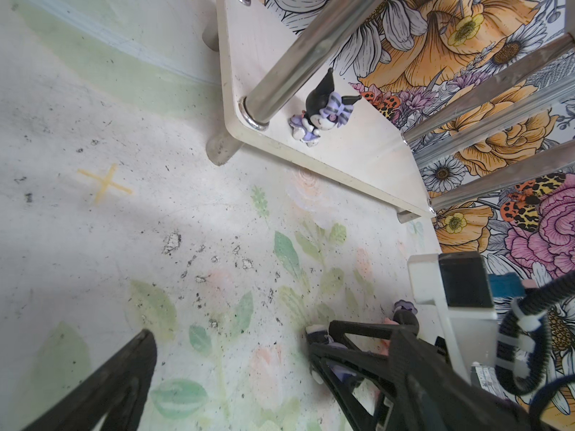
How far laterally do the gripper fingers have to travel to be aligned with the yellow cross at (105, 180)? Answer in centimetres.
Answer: left 11.7cm
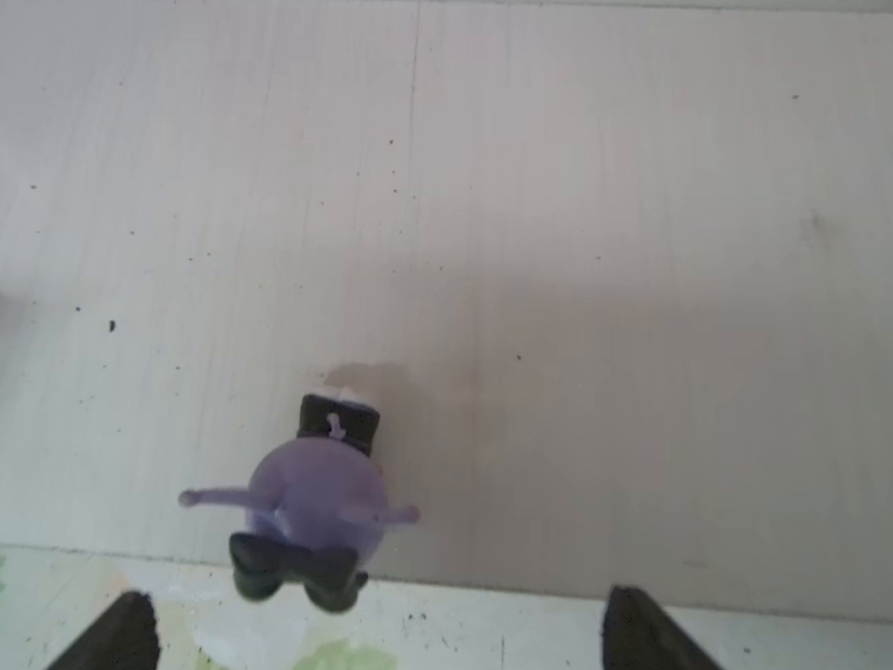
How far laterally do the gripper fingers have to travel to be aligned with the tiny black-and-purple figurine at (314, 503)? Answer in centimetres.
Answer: left 1.4cm
